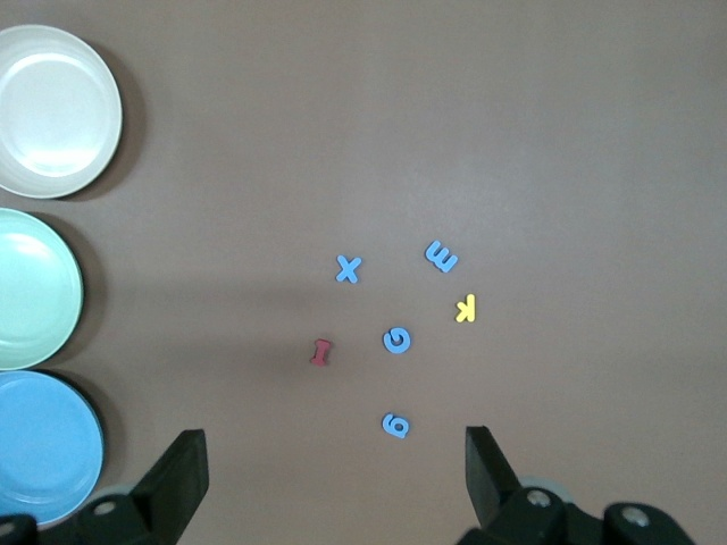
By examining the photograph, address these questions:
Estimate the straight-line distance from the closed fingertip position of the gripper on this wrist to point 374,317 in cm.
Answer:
38.3

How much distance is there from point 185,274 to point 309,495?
1.067ft

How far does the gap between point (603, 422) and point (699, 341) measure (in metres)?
0.154

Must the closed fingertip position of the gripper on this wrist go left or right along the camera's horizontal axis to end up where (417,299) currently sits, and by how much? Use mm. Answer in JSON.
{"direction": "right", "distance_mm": 74}

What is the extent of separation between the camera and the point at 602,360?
0.543 metres

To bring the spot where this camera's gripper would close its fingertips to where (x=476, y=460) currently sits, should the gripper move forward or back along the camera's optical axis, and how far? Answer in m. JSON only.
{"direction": "back", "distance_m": 0.032}

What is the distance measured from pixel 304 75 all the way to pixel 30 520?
523 millimetres

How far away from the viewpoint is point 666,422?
546 millimetres

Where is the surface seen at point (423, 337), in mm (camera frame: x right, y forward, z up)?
(71, 547, -79)

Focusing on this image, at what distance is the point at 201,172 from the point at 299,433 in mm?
350

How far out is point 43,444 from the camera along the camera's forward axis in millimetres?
558

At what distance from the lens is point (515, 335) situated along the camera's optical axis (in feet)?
1.784

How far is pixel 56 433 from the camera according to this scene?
0.556 metres

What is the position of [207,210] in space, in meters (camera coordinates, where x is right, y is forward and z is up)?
(-0.197, 0.544, 0.079)

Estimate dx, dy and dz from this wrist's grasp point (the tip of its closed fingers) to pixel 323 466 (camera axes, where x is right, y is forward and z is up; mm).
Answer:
(-44, 398, -186)

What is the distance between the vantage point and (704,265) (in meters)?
0.532

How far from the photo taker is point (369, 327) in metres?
0.548

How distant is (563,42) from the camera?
520 millimetres

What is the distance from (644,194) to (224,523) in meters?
0.675

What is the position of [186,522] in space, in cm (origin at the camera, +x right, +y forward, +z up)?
(-5.3, 13.0, -7.4)

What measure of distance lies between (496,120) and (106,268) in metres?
0.519

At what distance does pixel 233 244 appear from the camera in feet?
1.791

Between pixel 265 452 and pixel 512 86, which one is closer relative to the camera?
pixel 512 86
